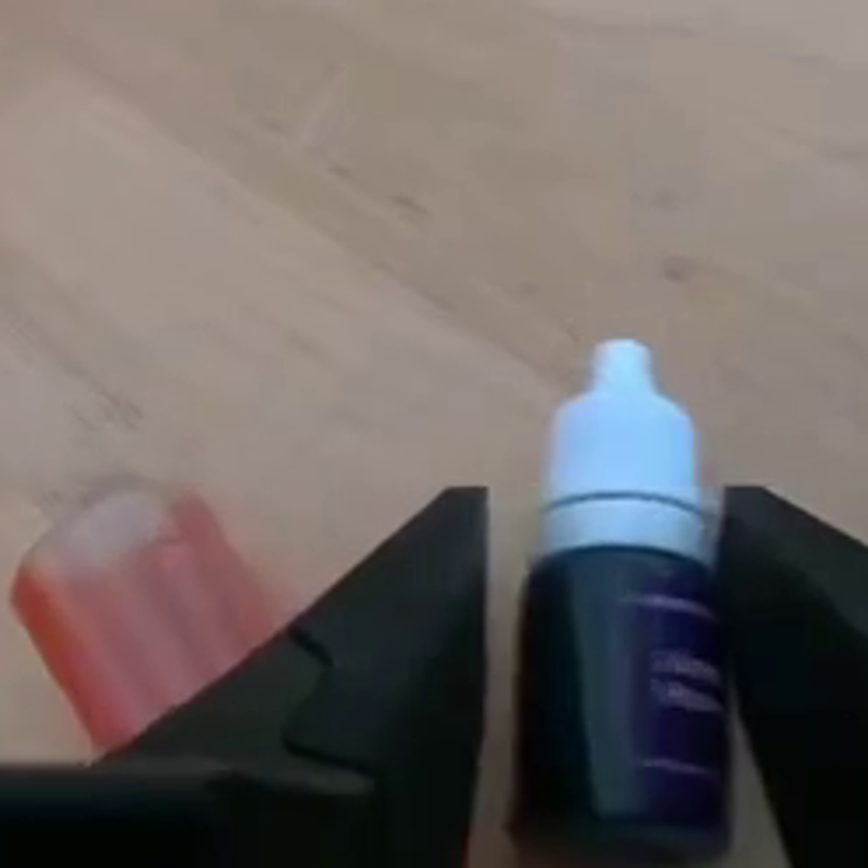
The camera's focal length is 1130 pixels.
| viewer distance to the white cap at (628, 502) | 105 millimeters |
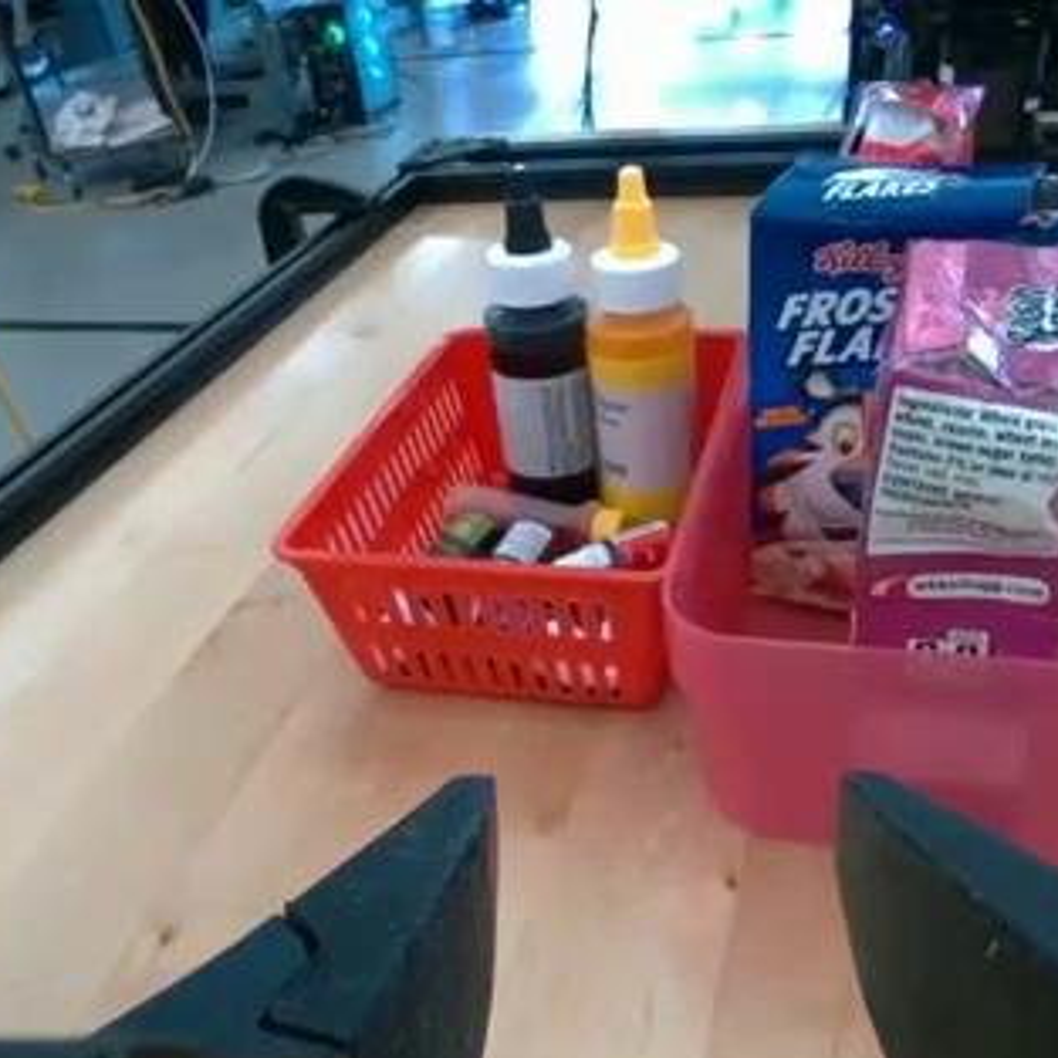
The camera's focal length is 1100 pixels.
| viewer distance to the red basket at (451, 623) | 300 millimeters |
